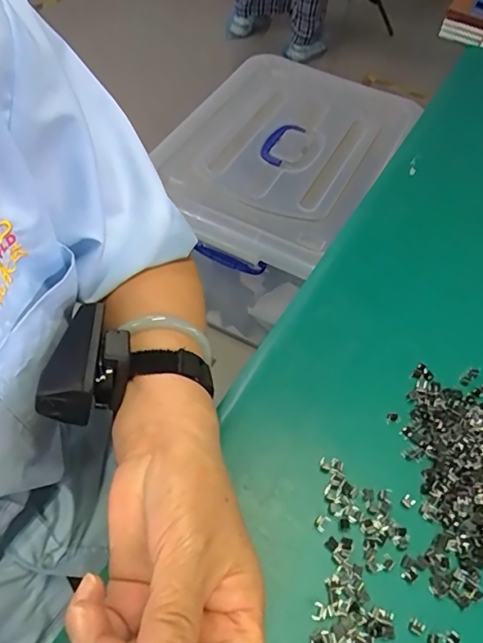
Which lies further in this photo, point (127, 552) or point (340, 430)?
point (340, 430)

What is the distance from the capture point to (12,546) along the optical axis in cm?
34.1

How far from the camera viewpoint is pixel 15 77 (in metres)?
0.219

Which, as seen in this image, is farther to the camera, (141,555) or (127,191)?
(127,191)

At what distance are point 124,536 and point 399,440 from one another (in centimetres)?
18.9

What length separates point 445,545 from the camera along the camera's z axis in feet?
0.962

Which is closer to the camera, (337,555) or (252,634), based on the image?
(252,634)

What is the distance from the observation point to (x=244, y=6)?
2065 millimetres

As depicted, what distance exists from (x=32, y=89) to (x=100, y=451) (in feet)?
0.975

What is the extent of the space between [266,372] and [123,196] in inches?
6.14

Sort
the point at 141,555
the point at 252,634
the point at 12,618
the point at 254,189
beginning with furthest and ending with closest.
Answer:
the point at 254,189
the point at 12,618
the point at 141,555
the point at 252,634

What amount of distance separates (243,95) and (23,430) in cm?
108.4

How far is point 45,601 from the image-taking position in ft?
1.203

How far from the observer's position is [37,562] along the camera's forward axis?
35.0cm

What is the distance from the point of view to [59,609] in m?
0.385

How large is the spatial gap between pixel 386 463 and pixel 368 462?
12mm

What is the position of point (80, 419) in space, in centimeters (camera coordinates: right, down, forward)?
(-8.7, 5.3, 26.8)

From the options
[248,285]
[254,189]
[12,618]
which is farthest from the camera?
[248,285]

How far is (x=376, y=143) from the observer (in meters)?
1.165

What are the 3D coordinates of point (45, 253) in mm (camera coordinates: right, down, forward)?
(-110, -38, 277)

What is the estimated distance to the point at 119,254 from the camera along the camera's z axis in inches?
12.73

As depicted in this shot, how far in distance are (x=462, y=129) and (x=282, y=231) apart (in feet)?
1.195

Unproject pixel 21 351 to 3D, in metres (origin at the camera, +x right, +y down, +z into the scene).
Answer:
(-0.115, 0.016, 0.259)
